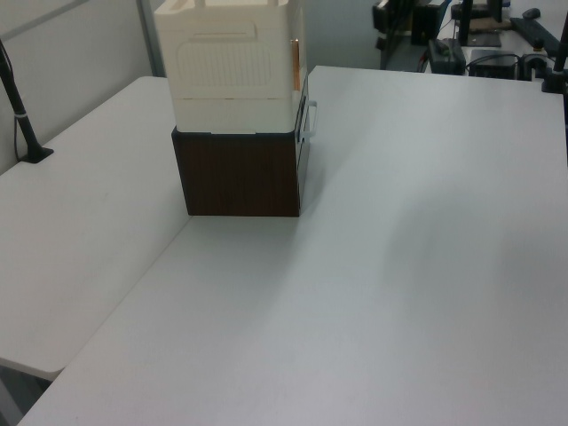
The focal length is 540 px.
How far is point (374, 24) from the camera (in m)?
1.049
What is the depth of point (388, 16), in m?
1.056
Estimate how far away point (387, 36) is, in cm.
107.8
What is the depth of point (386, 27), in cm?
104.4
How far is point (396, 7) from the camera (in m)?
1.030
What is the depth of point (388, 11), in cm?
103.5
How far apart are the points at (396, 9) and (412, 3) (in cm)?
6.8
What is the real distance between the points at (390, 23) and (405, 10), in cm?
3.9
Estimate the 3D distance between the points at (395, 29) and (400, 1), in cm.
6.7
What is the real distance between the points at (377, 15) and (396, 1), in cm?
4.4
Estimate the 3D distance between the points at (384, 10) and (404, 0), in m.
0.063
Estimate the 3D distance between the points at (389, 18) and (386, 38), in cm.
4.3
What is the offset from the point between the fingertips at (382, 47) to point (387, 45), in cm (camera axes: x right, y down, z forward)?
0.9, -0.3, -0.3
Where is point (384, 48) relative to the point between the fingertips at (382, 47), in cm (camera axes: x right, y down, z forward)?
0.1, 0.7, -1.6
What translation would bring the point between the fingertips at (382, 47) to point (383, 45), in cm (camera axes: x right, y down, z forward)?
-0.1, 0.2, -1.7
